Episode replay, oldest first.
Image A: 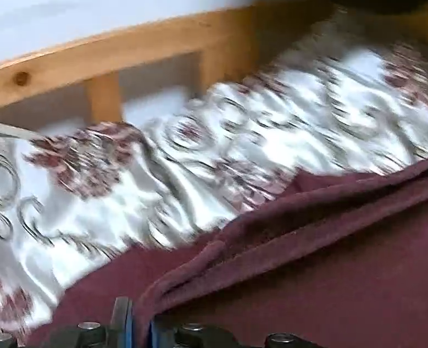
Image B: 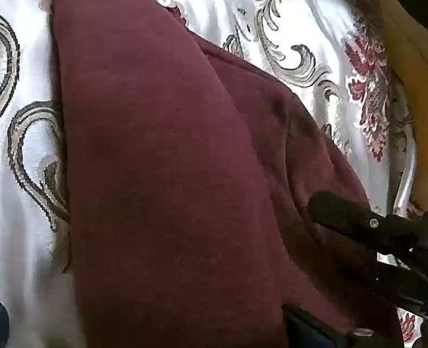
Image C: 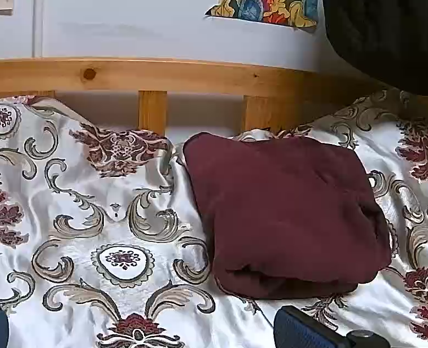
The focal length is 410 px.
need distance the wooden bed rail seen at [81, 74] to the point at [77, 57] 0.033 metres
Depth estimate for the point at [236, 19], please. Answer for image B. 0.350 metres
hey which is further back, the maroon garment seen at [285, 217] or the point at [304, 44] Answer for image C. The point at [304, 44]
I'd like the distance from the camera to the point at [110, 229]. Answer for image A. 0.440 metres
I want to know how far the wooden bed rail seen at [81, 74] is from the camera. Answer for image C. 0.643 metres
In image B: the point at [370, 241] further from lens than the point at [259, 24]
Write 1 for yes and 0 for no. 0
